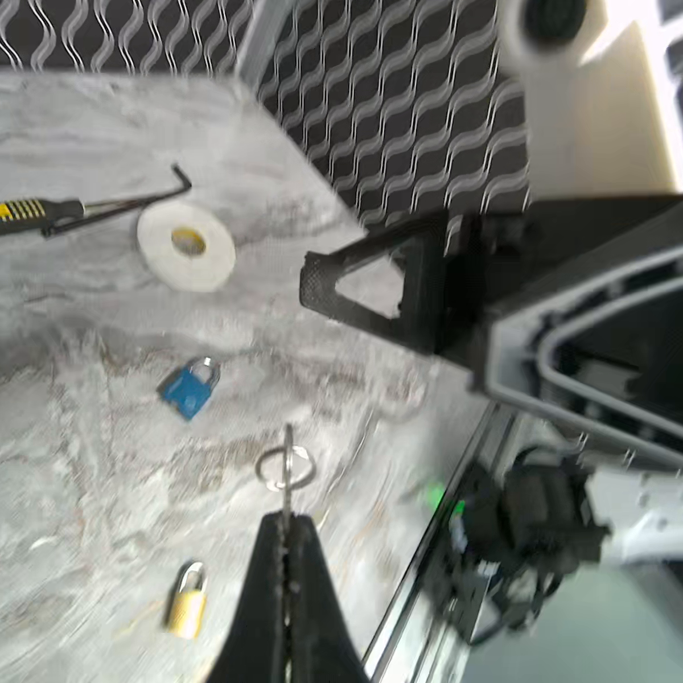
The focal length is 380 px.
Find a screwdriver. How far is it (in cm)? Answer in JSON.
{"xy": [7, 217], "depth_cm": 34.9}
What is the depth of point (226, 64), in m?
0.733
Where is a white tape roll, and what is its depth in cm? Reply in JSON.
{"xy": [185, 243], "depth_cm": 46.3}
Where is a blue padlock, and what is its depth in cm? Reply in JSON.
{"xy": [185, 392], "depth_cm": 36.1}
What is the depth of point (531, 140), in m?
0.142
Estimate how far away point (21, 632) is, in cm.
24.6
